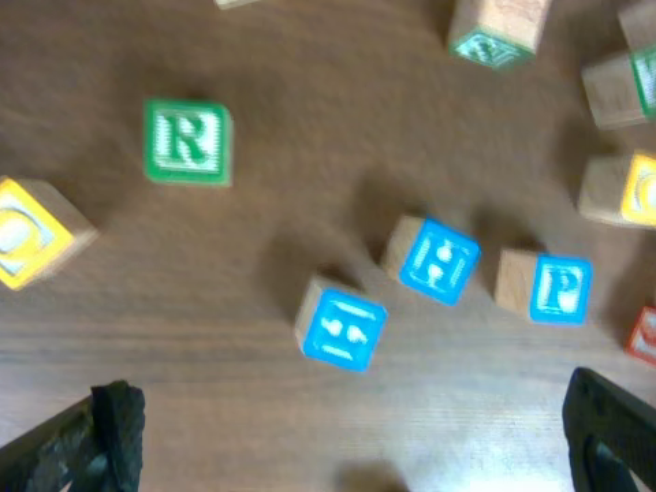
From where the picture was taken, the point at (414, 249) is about 194mm away.
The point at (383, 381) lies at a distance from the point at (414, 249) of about 79mm.
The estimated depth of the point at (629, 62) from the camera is 202mm.
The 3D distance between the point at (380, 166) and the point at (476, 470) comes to 178mm.
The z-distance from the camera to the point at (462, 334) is 236mm.
